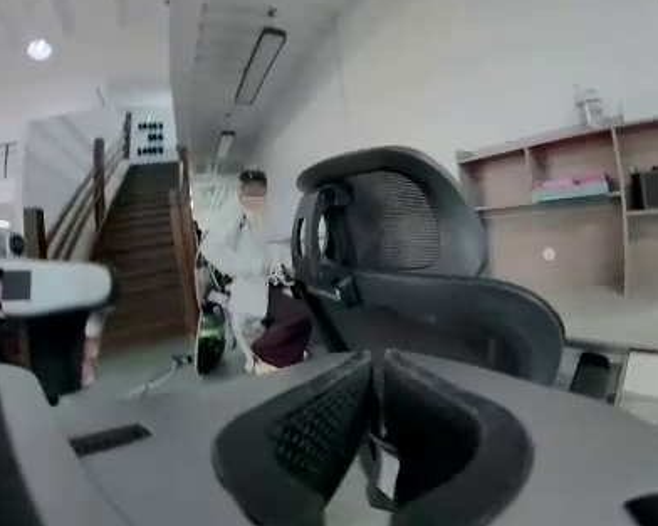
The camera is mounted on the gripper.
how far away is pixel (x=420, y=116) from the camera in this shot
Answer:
117.2 cm.
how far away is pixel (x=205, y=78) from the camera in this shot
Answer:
231.2 cm.
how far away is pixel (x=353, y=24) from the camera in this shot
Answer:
144.8 cm.
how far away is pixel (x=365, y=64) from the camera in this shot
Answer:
145.3 cm.
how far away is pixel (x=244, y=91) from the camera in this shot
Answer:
220.1 cm.
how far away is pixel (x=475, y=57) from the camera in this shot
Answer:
79.7 cm.
